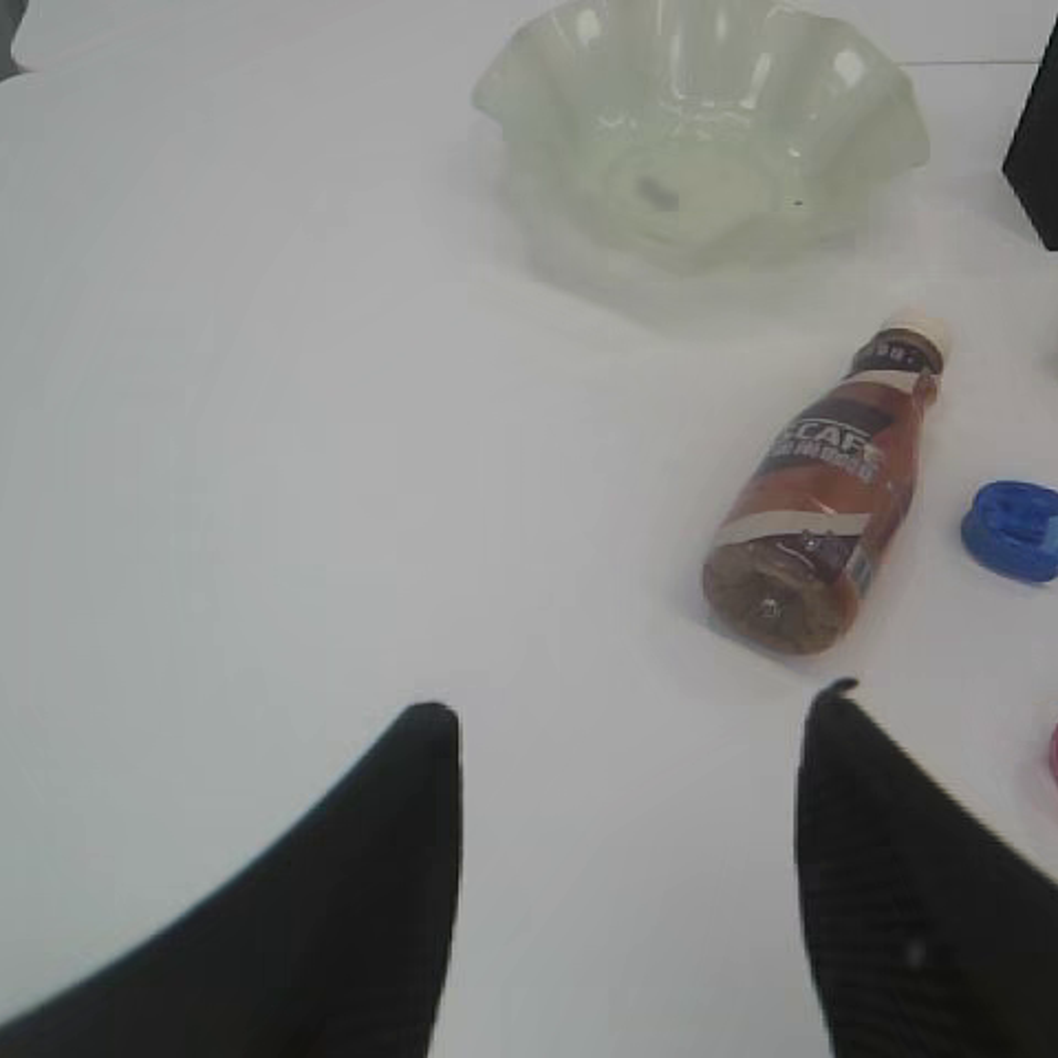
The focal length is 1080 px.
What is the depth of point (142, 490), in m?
0.441
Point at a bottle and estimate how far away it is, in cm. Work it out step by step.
Location: (812, 523)
Edges: (772, 445), (907, 510)
Size in pixels = sqrt((907 - 772)**2 + (510 - 445)**2) = 150 px
Physical size ~ 5.5 cm
Distance = focal length * physical size / size in pixels = 1080 * 5.5 / 150 = 39.6 cm
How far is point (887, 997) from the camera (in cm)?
8.9
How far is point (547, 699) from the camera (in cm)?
39.0
